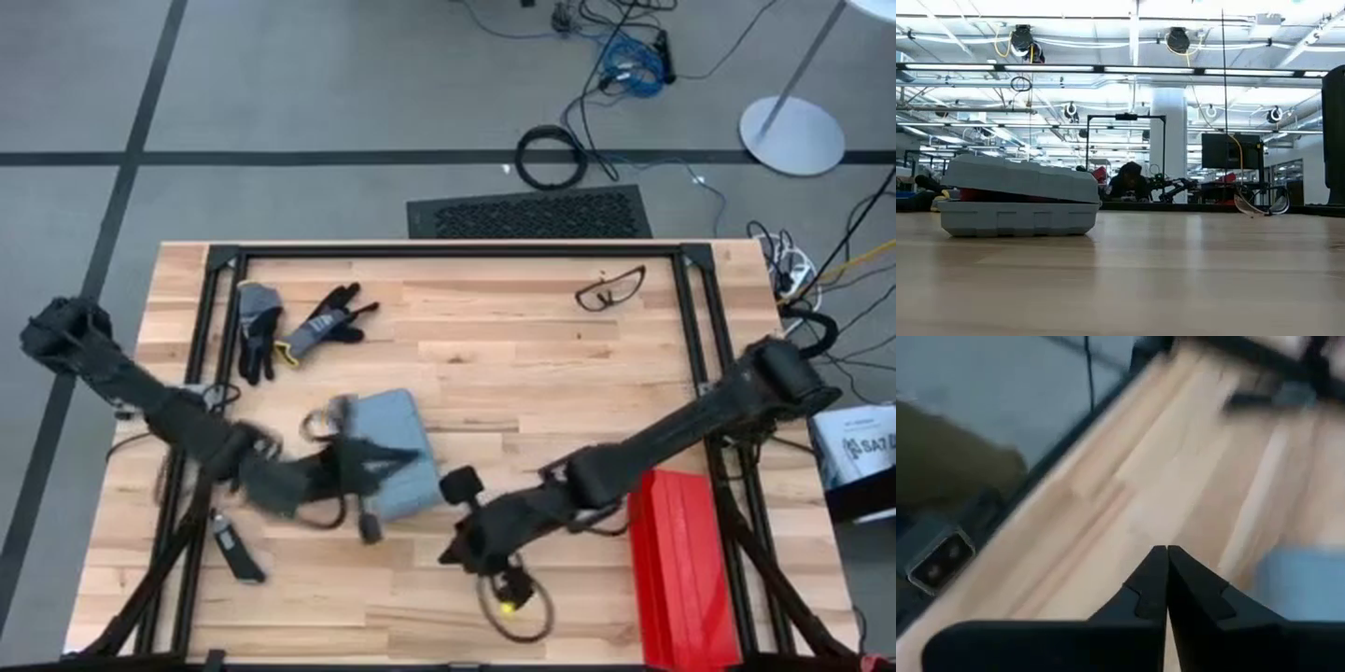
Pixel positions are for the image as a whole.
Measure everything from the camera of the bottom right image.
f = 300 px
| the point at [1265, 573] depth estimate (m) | 0.239 |
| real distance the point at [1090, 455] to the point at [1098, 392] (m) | 0.099 |
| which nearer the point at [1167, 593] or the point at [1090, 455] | point at [1167, 593] |
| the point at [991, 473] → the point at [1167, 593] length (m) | 0.267 |
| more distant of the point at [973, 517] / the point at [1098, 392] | point at [1098, 392] |
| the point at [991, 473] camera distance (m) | 0.296 |
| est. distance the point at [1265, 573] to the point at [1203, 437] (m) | 0.164 |
